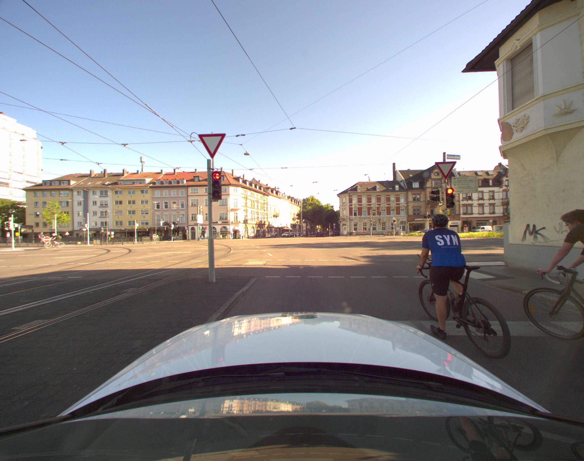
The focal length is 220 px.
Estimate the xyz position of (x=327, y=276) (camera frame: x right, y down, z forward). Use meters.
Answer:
(1.01, 1.52, 7.08)

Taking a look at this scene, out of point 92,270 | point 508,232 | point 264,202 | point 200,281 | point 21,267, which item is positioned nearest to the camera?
point 200,281

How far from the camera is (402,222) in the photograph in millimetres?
57565

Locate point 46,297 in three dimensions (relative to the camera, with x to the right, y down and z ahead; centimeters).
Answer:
(-570, 155, 499)

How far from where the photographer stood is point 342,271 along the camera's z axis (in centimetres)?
792

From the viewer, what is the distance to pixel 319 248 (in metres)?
16.8

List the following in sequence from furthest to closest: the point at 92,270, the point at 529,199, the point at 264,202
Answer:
the point at 264,202, the point at 92,270, the point at 529,199

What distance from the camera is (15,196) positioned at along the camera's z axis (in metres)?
75.7

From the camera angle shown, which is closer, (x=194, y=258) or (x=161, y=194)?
(x=194, y=258)

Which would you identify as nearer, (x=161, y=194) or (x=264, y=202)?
(x=161, y=194)

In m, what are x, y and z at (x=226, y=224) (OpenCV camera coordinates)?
(-18.39, -1.34, 58.05)

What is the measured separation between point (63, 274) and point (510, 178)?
16.2 m

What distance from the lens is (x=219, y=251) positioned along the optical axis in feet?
54.0

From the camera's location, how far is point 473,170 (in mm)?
59723

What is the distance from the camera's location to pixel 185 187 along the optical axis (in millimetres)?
58254

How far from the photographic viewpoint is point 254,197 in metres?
67.5

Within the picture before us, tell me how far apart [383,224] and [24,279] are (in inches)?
2355

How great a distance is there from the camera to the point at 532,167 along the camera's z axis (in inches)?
267

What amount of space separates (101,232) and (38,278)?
6710 cm

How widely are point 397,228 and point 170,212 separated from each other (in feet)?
197

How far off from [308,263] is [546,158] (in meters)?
8.29

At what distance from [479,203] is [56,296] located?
74731 mm

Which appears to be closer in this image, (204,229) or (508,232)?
(508,232)
